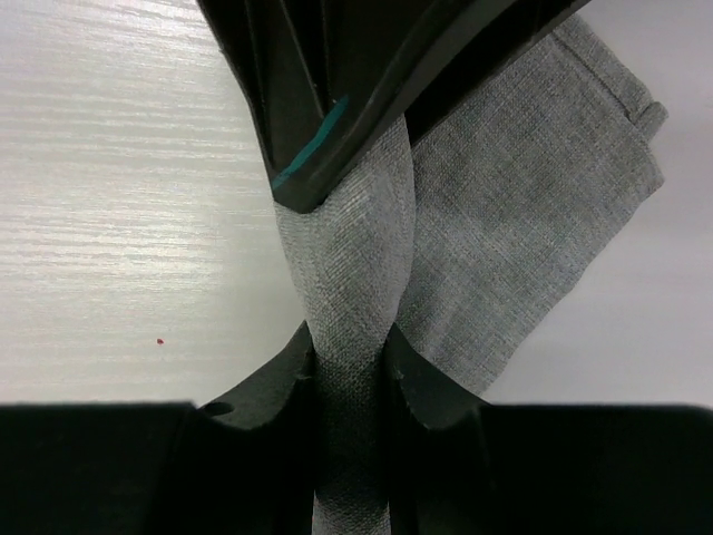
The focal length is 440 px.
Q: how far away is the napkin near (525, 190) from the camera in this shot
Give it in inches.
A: Approximately 6.1 inches.
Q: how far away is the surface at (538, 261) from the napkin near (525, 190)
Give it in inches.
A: Approximately 1.1 inches.
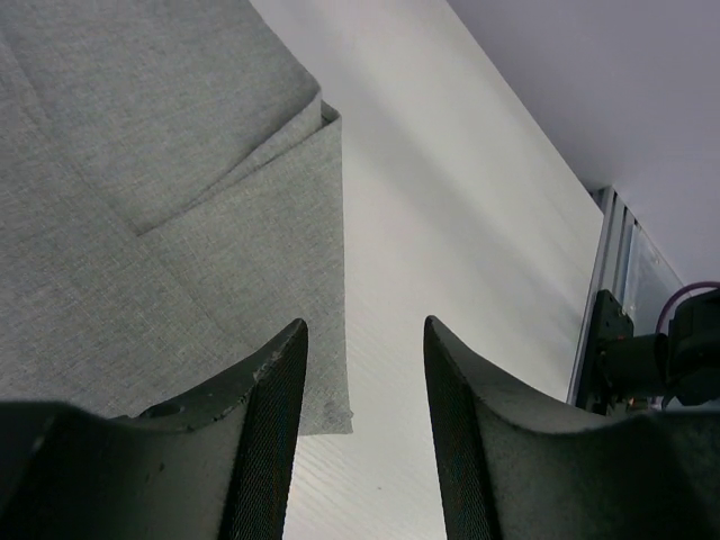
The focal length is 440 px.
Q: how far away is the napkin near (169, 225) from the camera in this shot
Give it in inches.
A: Approximately 9.6 inches.
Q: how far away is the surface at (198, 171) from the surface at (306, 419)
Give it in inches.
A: Approximately 6.3 inches.
